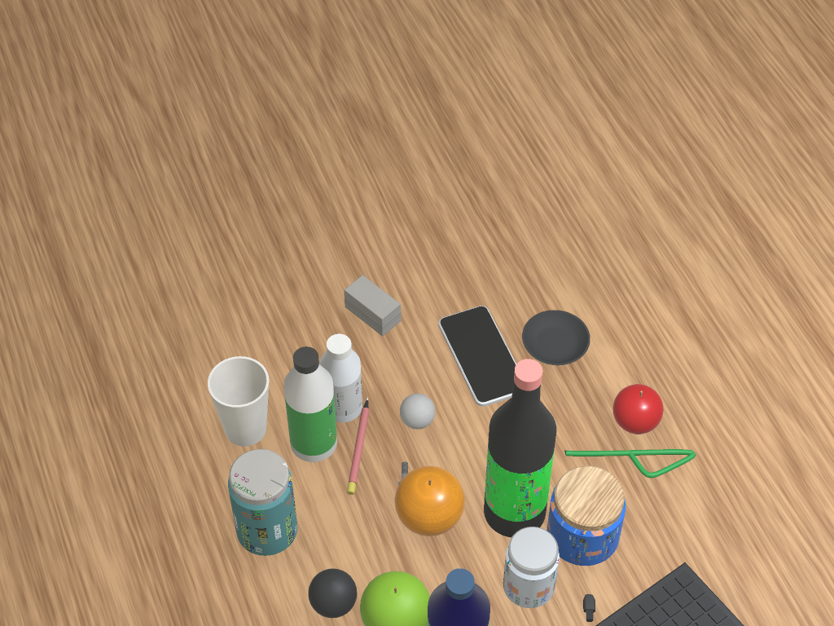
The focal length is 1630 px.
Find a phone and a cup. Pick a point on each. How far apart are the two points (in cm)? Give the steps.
Phone: at (480, 354), depth ≈ 211.5 cm
Cup: at (240, 390), depth ≈ 203.5 cm
Gap across the image ≈ 30.5 cm
Depth gap = 211.5 - 203.5 = 8.0 cm
Distance = sqrt(gap across the image^2 + depth gap^2) = sqrt(30.5^2 + 8.0^2) = 31.5 cm
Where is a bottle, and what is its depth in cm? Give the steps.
Position in the image: (520, 456)
Edge pixels: (487, 445), (554, 450)
Apparent size = sqrt((554 - 487)^2 + (450 - 445)^2) = 67 px
True size ≈ 7.5 cm
Distance from the camera = focal length * true size / apparent size = 1630 * 7.5 / 67 = 182.5 cm
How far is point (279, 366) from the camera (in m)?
2.114
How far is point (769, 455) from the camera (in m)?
2.034
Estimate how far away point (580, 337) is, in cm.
213.2
